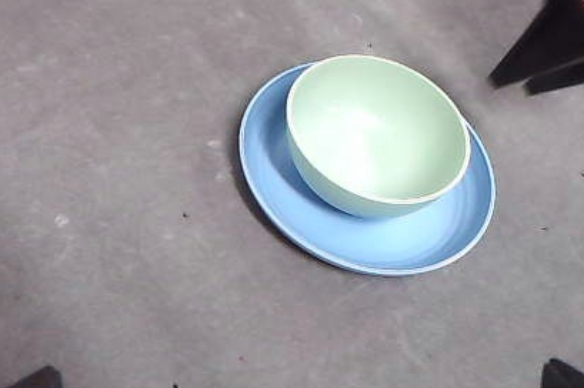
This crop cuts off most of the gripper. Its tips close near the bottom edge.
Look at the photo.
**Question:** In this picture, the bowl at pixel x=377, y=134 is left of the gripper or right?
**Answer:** right

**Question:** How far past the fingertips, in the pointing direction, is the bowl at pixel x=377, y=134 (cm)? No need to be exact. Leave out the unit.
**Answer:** 41

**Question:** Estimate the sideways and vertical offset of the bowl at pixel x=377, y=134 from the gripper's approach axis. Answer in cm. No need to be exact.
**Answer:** 6 to the right, then 4 down

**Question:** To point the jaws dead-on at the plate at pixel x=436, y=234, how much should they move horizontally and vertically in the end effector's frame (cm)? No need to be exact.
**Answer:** 10 to the right, then 10 down

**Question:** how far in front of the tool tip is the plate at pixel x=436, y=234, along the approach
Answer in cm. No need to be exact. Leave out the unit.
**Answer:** 34

